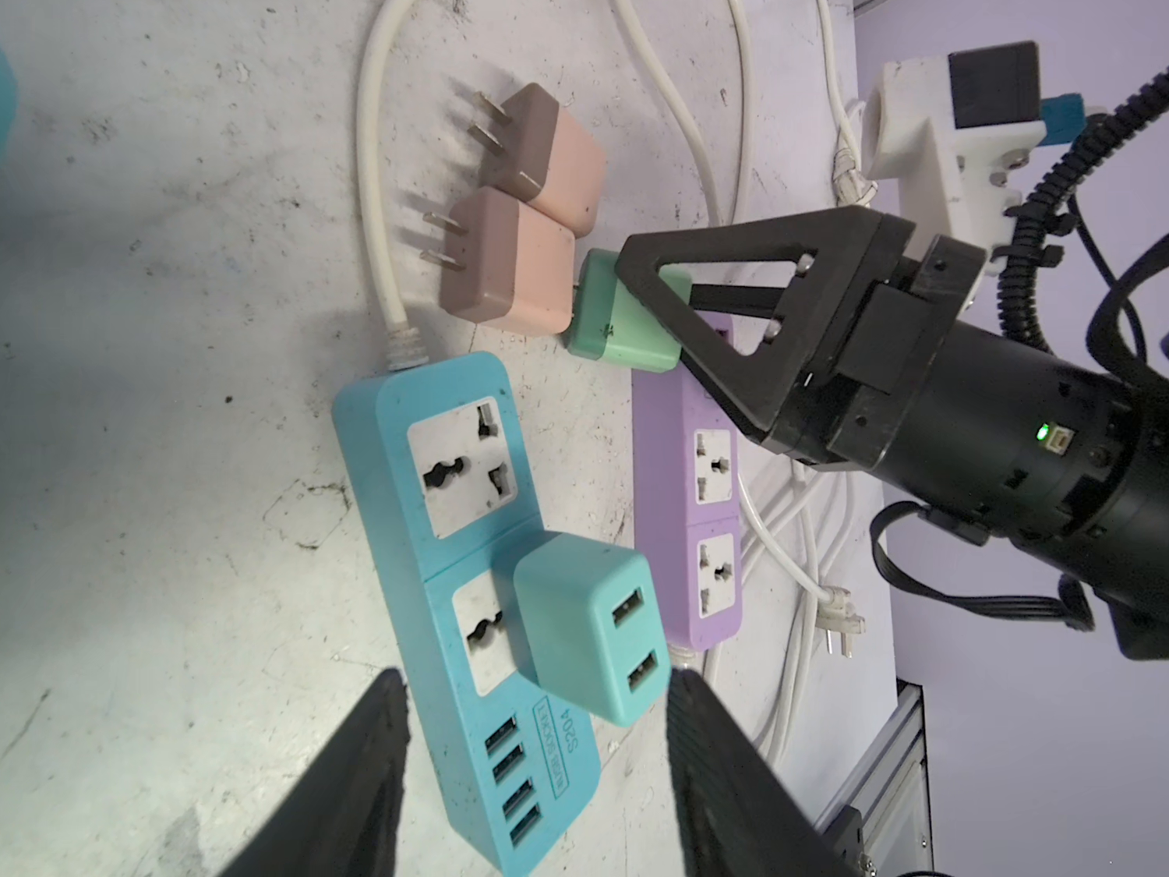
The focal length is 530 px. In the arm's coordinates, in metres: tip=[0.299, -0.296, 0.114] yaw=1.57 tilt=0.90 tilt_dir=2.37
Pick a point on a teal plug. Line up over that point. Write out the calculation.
Teal plug: at (582, 582)
Where the gripper would land: (335, 608)
Offset right in the picture ≈ 0.038 m
Offset up in the picture ≈ 0.012 m
Picture right, in the arm's axes = (cos(yaw), sin(yaw)) = (cos(1.57), sin(1.57)) = (0.001, 1.000)
Picture up, in the arm's axes = (-sin(yaw), cos(yaw)) = (-1.000, 0.001)
Move = offset right · picture right + offset up · picture up = 0.038 · (0.001, 1.000) + 0.012 · (-1.000, 0.001) = (-0.012, 0.038) m
New position = tip + move = (0.299, -0.296) + (-0.012, 0.038) = (0.287, -0.258) m
Length of the move = √((-0.012)² + 0.038²) = 0.040 m
Lined up to begin with (within 0.02 m)? 0.040 ≥ 0.02, so no
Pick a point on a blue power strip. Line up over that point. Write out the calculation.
Blue power strip: at (509, 738)
Where the gripper would land: (335, 608)
Offset right in the picture ≈ 0.048 m
Offset up in the picture ≈ -0.041 m
Picture right, in the arm's axes = (cos(yaw), sin(yaw)) = (cos(1.57), sin(1.57)) = (0.001, 1.000)
Picture up, in the arm's axes = (-sin(yaw), cos(yaw)) = (-1.000, 0.001)
Move = offset right · picture right + offset up · picture up = 0.048 · (0.001, 1.000) + (-0.041) · (-1.000, 0.001) = (0.041, 0.048) m
New position = tip + move = (0.299, -0.296) + (0.041, 0.048) = (0.340, -0.248) m
Length of the move = √(0.041² + 0.048²) = 0.063 m
Lined up to begin with (within 0.02 m)? 0.063 ≥ 0.02, so no
